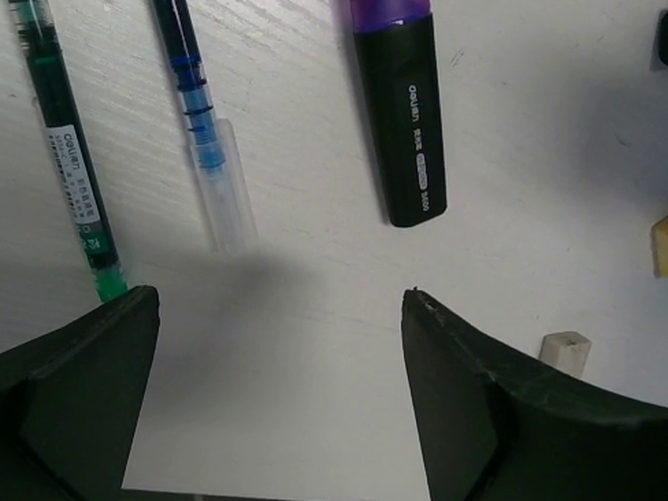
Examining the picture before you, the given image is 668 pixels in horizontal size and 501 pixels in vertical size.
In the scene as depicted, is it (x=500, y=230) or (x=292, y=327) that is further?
(x=500, y=230)

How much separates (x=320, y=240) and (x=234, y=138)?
0.171 feet

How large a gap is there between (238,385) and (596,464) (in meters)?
0.17

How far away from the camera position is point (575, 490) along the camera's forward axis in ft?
0.20

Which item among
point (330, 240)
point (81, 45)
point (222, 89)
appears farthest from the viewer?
point (330, 240)

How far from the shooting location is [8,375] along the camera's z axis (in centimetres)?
8.1

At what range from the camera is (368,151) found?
199mm

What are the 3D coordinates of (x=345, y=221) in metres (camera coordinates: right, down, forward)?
(0.004, -0.011, 0.206)

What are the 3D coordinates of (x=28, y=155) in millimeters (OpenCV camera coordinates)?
(-91, -28, 152)

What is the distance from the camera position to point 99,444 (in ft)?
0.35

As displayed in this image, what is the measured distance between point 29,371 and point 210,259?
0.350ft

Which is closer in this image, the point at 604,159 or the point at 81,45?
the point at 81,45

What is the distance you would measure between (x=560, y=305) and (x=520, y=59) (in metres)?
0.13

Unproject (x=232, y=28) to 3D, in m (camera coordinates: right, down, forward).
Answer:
(-0.032, -0.069, 0.163)

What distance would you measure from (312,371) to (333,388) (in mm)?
14

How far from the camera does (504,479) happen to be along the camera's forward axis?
0.08 metres

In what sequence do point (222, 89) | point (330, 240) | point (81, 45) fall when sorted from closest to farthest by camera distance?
point (81, 45), point (222, 89), point (330, 240)

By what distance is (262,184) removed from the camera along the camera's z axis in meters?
0.19

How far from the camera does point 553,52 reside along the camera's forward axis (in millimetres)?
218

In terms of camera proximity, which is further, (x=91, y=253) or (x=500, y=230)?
(x=500, y=230)

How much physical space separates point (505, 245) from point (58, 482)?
204 mm

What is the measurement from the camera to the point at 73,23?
0.475ft

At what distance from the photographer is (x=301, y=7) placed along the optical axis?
17.0cm
